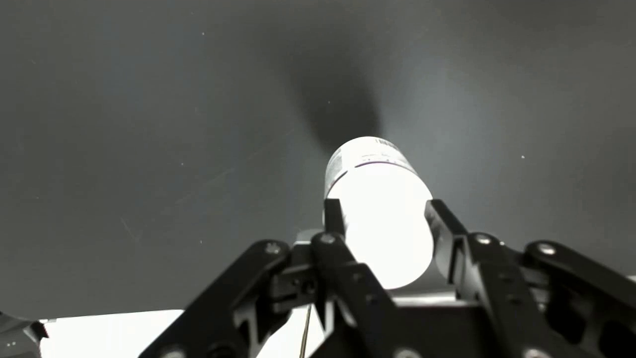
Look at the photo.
Which of the table near x=174, y=125 or the bottle near x=385, y=224 is the shorter distance from the camera? Tell me briefly.
=> The bottle.
Tell me if point x=591, y=343 is farther away than point x=596, y=177. Yes or no?
=> No
please estimate depth for point x=165, y=197
In inches, please. Tell me briefly.
=> Roughly 13.3 inches from the viewpoint.
Need depth of point x=109, y=95 from the camera. In inches, please. Tell me briefly.
=> 12.0 inches.
